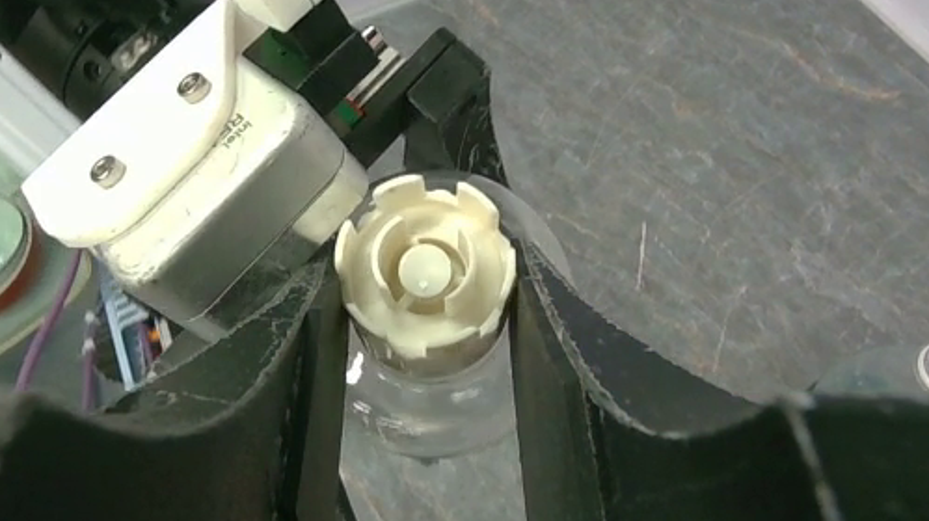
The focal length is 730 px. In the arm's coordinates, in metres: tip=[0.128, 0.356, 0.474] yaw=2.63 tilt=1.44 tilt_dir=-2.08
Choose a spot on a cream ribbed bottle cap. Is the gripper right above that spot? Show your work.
Cream ribbed bottle cap: at (421, 263)
Spot straight below the gripper: (430, 255)
Error right in the picture ≈ 0.000 m
Error up in the picture ≈ -0.010 m
Picture right, in the arm's axes = (cos(yaw), sin(yaw)) = (cos(2.63), sin(2.63)) = (-0.872, 0.490)
Picture up, in the arm's axes = (-sin(yaw), cos(yaw)) = (-0.490, -0.872)
Move = error right × picture right + error up × picture up = 0.000 × (-0.872, 0.490) + (-0.010) × (-0.490, -0.872) = (0.005, 0.009) m
Target = tip + move = (0.128, 0.356) + (0.005, 0.009) = (0.133, 0.365) m
Length of the move = √(0.005² + 0.009²) = 0.010 m
Lined up (within 0.02 m)? 0.010 < 0.02, so yes
